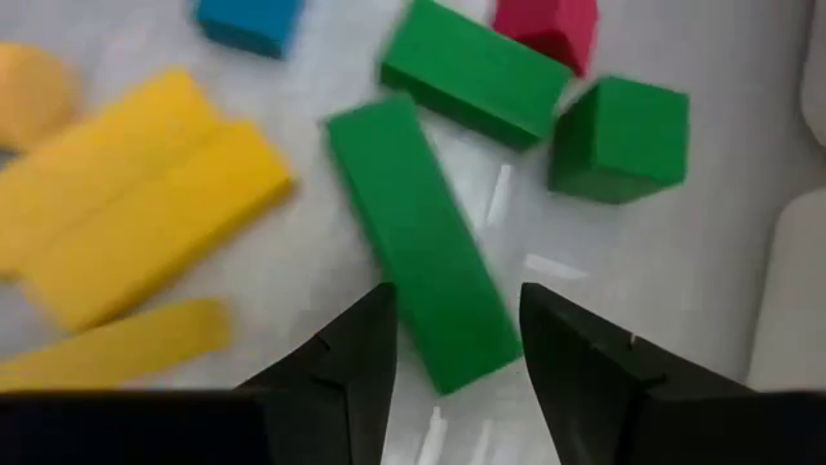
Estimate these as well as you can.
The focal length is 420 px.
Question: Sweeping the yellow bar located at 136,244 closer to the green bar located at 452,308: fingers go on which side of the yellow bar located at 136,244, left or right, in the camera view?
Answer: left

Question: Is it true or false that the green bar located at 452,308 lies on the side of the yellow bar located at 136,244 opposite the right?
Answer: false

